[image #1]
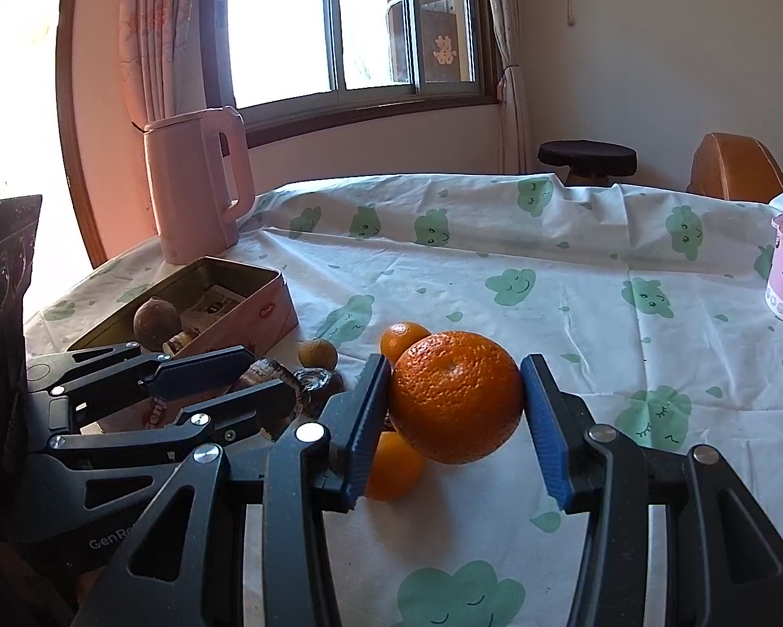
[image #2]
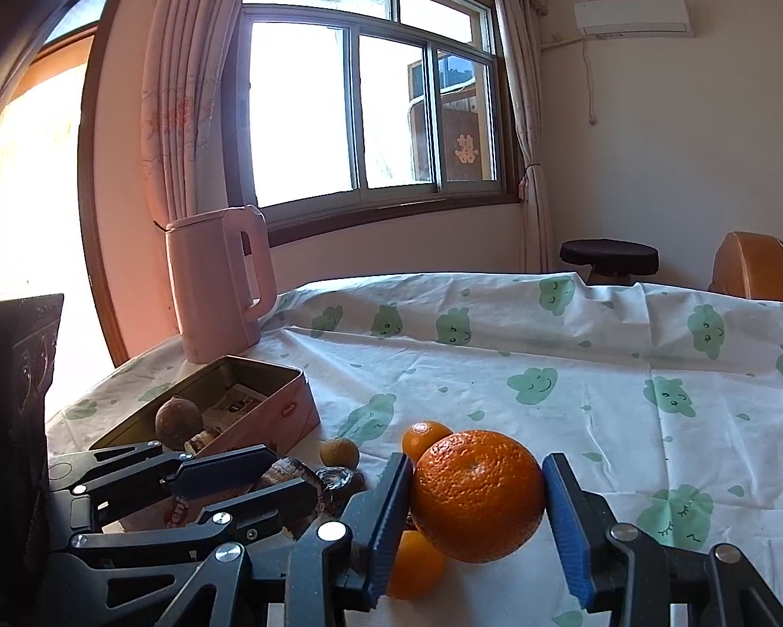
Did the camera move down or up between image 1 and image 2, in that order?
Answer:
up
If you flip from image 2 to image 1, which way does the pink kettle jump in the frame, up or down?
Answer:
up
